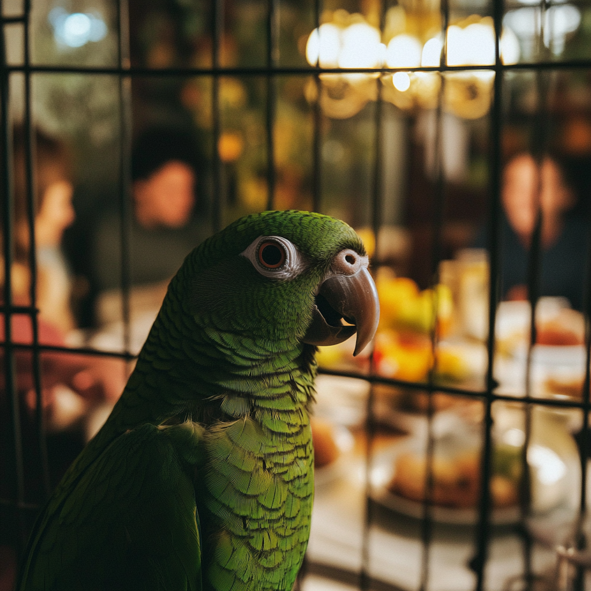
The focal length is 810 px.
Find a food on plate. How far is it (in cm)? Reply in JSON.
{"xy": [457, 478], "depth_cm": 107.0}
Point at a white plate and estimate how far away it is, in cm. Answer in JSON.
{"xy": [414, 507], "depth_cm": 103.4}
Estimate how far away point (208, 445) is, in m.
0.729
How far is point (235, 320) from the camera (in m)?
0.747
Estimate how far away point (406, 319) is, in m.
1.537
